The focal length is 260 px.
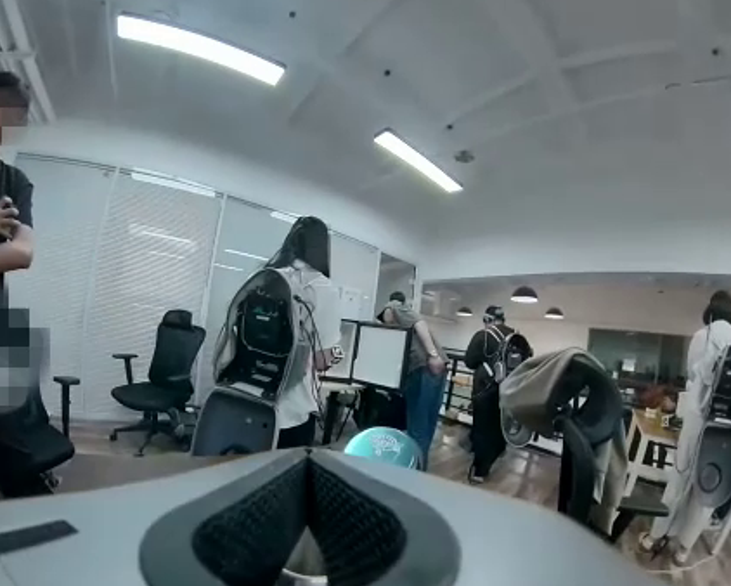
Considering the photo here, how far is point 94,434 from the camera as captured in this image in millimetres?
1236

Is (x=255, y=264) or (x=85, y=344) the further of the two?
(x=255, y=264)

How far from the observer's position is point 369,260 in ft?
12.147

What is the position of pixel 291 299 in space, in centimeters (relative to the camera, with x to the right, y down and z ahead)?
(-25.3, 1.8, 87.8)

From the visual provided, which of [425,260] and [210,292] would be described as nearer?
[210,292]

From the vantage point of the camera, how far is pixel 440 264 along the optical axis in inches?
170.33

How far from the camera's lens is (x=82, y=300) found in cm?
147.5

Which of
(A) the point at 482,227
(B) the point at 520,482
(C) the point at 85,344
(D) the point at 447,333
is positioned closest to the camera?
(C) the point at 85,344

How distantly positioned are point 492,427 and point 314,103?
145.93 inches

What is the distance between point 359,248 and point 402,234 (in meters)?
0.947

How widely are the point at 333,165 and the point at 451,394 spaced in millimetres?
3735

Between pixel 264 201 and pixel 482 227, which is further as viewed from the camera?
pixel 482 227

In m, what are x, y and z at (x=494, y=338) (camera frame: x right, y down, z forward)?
(1.053, 0.349, 2.054)

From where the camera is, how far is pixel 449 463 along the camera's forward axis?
7.292ft

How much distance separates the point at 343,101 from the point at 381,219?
66.31 inches

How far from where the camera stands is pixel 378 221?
3844mm

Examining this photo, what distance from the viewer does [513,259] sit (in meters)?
3.510

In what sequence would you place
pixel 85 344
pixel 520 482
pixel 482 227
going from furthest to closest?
pixel 482 227 → pixel 520 482 → pixel 85 344

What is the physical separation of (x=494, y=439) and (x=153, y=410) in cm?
275.7

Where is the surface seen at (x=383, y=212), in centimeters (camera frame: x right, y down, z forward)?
(28.5, -119.9, 391.4)

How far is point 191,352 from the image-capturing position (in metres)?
1.842

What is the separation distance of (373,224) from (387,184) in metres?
0.696

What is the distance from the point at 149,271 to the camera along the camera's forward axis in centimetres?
191.3
